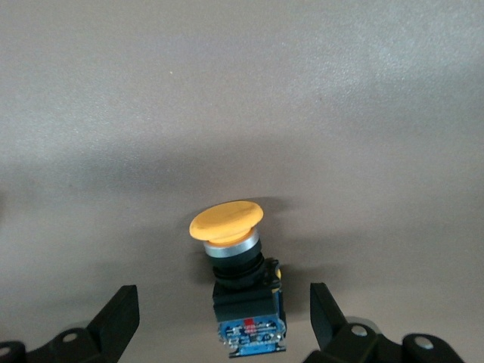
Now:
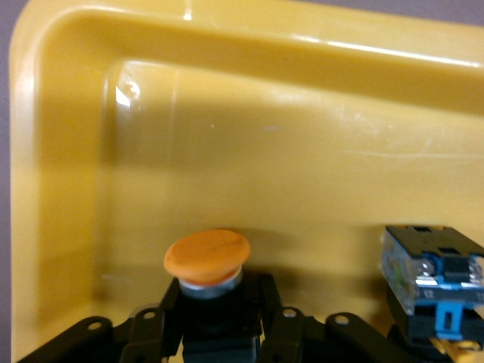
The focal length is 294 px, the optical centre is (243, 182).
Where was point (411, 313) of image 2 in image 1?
moved
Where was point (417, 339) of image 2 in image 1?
moved
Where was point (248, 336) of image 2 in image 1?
moved
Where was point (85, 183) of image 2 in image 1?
out of view
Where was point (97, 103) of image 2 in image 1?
out of view
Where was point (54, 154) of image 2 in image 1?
out of view
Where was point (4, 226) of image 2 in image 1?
out of view
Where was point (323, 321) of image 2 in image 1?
on the gripper
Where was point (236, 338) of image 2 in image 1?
moved
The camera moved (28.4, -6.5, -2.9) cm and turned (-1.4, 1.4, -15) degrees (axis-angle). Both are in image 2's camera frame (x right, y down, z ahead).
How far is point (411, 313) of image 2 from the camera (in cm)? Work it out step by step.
In image 1: it moved, so can't triangulate
Estimated depth: about 11.1 cm
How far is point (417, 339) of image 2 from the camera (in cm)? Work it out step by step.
In image 1: it moved, so can't triangulate
Estimated depth: about 11.4 cm
